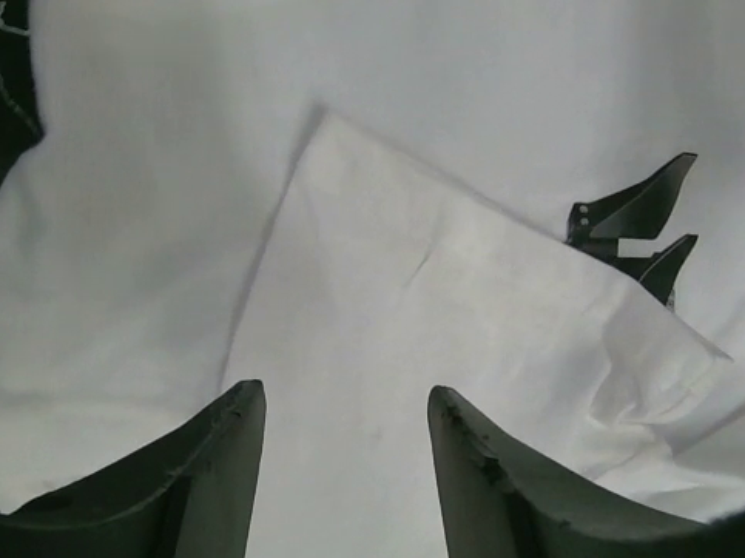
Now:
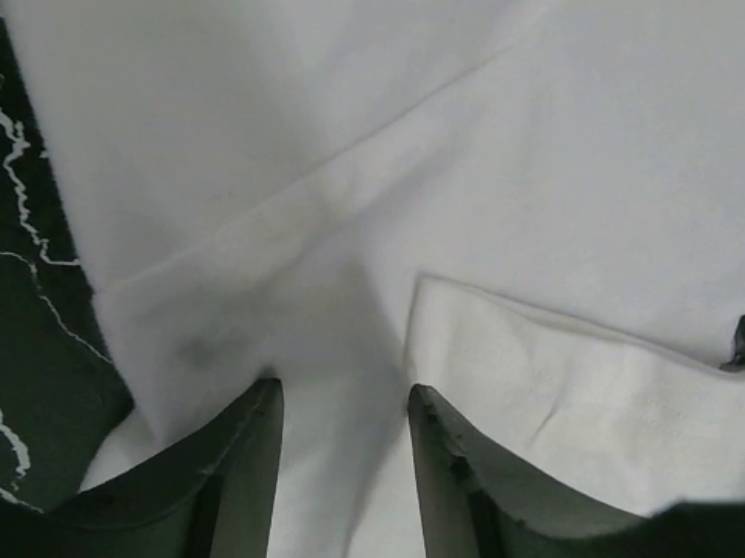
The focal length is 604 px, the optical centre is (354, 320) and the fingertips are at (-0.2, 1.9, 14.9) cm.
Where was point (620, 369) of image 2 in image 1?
[482, 228]
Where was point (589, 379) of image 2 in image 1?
[457, 233]
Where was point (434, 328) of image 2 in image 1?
[331, 160]
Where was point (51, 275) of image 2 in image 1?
[2, 38]
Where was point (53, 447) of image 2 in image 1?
out of view
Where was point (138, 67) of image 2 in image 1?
out of view
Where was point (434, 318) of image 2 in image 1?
[332, 151]
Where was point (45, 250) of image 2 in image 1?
[1, 13]
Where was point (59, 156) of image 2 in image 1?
out of view
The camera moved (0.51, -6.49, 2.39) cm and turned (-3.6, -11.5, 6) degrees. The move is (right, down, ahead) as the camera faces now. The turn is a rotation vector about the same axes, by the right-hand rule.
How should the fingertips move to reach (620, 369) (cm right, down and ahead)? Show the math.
In image 1: (482, 228)
Lens distortion: small
With the camera's turn undone = (482, 228) rotated by (3.6, 11.5, -6) degrees = (605, 161)
Disparity in y = 161 - 369 = -208 px
Pixels from centre = 161 - 320 = -159 px
Depth = (focal length * move down - pixels from centre * move ahead) / disparity = (604 * (-6.49) - (-159) * 2.39) / (-208) = (-3919.96 - (-380.01)) / (-208) = -3539.95 / (-208) = 17.0 cm
Right of the camera = (x - centre x) * depth / focal length = (620 - 354) * 17.0 / 604 = 7.5 cm
Down from the camera = (y - centre y) * depth / focal length = (369 - 320) * 17.0 / 604 = 1.4 cm
Offset = (right, down, depth) - fingertips = (7.5, 1.4, 17.0) - (-0.2, 1.9, 14.9) = (7.7, -0.5, 2.1) cm
Would closing now pinch that exact spot? no
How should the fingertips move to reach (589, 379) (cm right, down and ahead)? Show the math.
In image 1: (457, 233)
Lens distortion: small
With the camera's turn undone = (457, 233) rotated by (3.6, 11.5, -6) degrees = (577, 170)
Disparity in y = 170 - 379 = -209 px
Pixels from centre = 170 - 320 = -150 px
Depth = (focal length * move down - pixels from centre * move ahead) / disparity = (604 * (-6.49) - (-150) * 2.39) / (-209) = (-3919.96 - (-358.5)) / (-209) = -3561.46 / (-209) = 17.0 cm
Right of the camera = (x - centre x) * depth / focal length = (589 - 354) * 17.0 / 604 = 6.6 cm
Down from the camera = (y - centre y) * depth / focal length = (379 - 320) * 17.0 / 604 = 1.7 cm
Offset = (right, down, depth) - fingertips = (6.6, 1.7, 17.0) - (-0.2, 1.9, 14.9) = (6.8, -0.2, 2.1) cm
Would closing now pinch that exact spot? no
